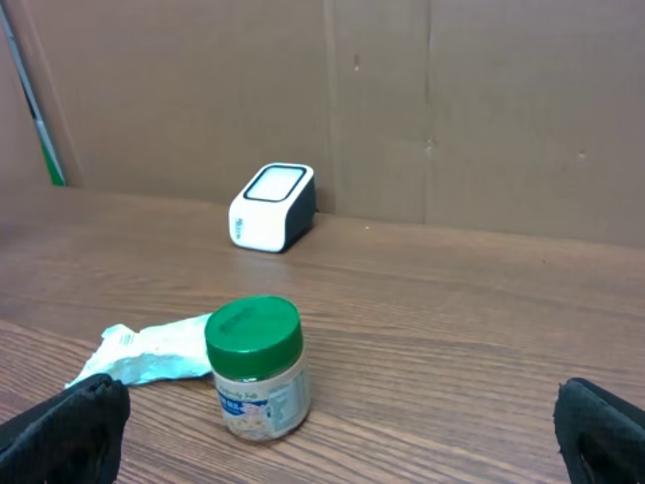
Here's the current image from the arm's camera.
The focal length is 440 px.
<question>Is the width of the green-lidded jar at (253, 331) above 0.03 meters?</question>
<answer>yes</answer>
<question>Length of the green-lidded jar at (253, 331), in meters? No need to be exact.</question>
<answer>0.10 meters</answer>
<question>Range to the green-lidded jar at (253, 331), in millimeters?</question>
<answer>292 millimeters</answer>
